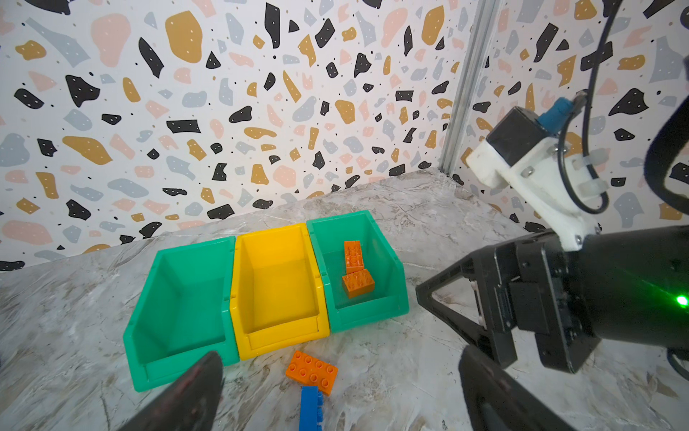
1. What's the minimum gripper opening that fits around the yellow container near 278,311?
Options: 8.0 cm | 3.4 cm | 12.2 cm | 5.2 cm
12.2 cm
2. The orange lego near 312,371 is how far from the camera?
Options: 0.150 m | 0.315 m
0.315 m
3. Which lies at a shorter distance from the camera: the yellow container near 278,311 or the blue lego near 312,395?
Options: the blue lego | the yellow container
the blue lego
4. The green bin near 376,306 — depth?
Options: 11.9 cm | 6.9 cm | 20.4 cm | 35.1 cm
35.1 cm
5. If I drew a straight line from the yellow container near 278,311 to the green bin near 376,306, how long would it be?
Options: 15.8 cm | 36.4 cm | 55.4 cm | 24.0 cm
15.8 cm
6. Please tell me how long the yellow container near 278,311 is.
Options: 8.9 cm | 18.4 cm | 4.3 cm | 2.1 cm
18.4 cm
